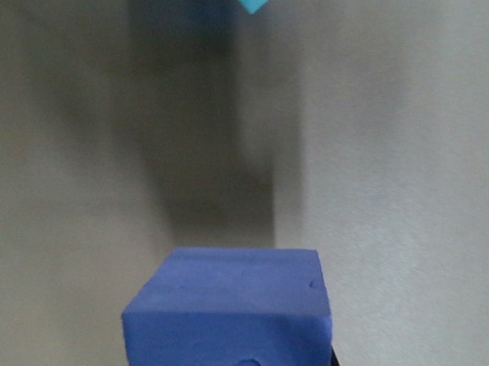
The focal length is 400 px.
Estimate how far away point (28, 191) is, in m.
0.239
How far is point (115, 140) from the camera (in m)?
0.231
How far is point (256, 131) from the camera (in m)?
0.226
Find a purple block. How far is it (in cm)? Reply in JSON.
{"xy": [227, 329], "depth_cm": 10.2}
